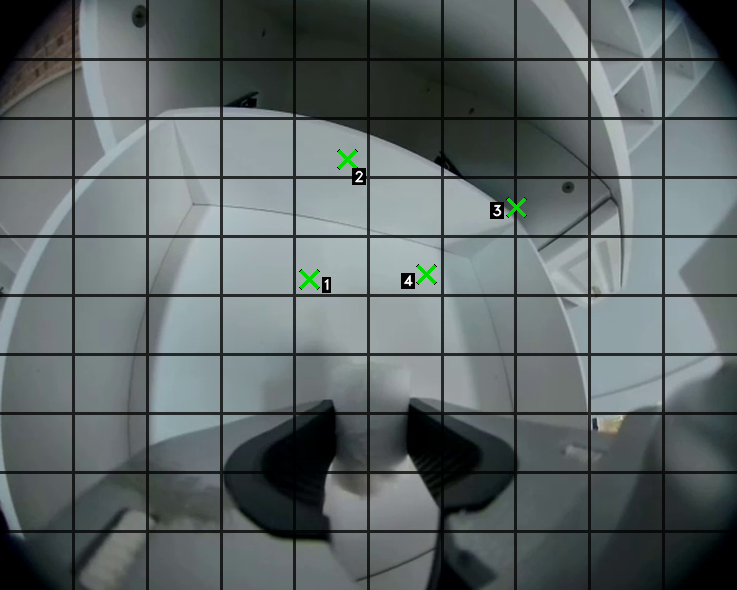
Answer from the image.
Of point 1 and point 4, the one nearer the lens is point 1.
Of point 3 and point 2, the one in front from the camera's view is point 2.
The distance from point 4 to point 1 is 11.0 cm.
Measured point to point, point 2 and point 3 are 22.1 cm apart.
